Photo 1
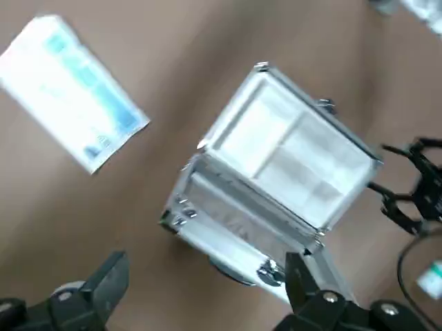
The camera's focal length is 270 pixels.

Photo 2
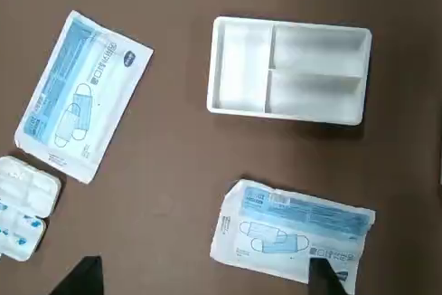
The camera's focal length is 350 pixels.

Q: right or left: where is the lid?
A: Left.
